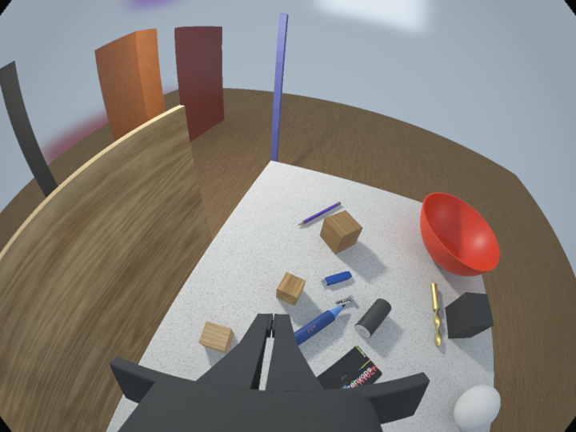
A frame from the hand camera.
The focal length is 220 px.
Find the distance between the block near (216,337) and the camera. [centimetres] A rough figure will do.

roughly 21 centimetres

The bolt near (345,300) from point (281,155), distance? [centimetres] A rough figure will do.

roughly 206 centimetres

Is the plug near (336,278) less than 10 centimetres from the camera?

no

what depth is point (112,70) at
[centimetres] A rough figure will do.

roughly 91 centimetres

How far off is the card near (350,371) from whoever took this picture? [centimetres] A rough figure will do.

roughly 21 centimetres

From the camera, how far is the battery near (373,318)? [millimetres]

roughly 232 millimetres

